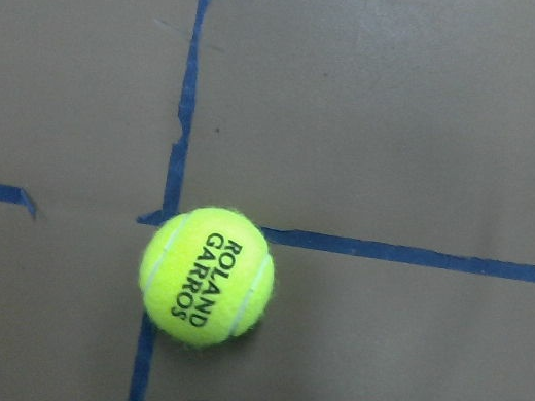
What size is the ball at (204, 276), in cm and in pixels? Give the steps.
True size ~ 6.5 cm
Edges: (143, 296), (271, 256)
Apparent size = sqrt((271 - 143)**2 + (296 - 256)**2) = 134 px
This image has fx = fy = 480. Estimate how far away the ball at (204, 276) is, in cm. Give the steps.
Distance from the camera = focal length * true size / apparent size = 480 * 6.5 / 134 = 23.3 cm
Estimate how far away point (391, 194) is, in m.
0.290
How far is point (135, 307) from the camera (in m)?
0.286
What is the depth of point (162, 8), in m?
0.300
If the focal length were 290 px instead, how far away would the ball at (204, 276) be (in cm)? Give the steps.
Distance from the camera = focal length * true size / apparent size = 290 * 6.5 / 134 = 14.1 cm
